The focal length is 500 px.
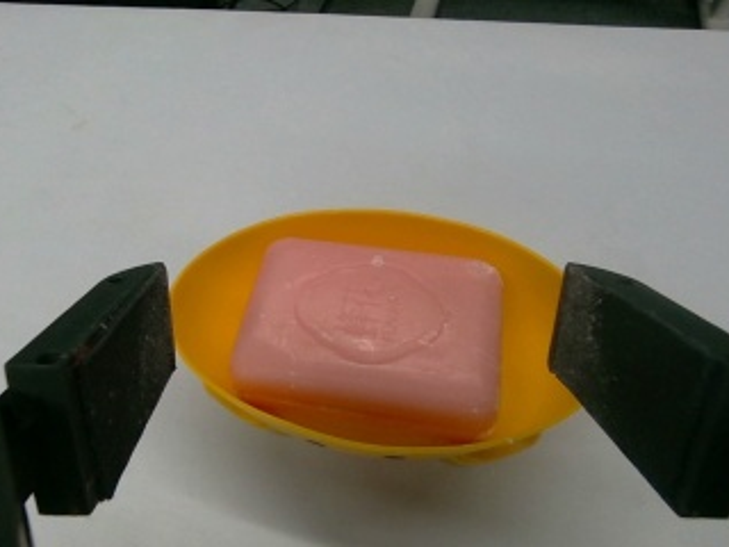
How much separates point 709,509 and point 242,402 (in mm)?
99

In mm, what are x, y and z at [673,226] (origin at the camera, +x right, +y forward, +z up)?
(134, 227, 20)

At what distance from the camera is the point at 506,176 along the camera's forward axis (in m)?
0.246

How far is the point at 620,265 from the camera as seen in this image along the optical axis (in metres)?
0.218

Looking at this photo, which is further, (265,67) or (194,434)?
(265,67)

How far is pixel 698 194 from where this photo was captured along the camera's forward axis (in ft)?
0.775

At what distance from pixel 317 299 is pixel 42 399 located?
3.58 inches

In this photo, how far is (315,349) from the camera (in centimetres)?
14.0

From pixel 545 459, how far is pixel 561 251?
0.293ft

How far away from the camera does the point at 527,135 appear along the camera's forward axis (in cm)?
26.0

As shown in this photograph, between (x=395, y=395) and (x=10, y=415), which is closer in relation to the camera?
(x=10, y=415)

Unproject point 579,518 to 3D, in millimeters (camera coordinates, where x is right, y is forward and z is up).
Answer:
(70, 167, -80)

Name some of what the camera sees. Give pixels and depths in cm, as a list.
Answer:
- orange soap dish [531,386]: 14.9 cm

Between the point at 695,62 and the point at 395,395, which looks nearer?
the point at 395,395

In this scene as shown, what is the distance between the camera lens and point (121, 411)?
0.075m

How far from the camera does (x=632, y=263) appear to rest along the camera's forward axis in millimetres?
218

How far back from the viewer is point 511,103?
27.2 centimetres

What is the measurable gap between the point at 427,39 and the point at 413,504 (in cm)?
26.0
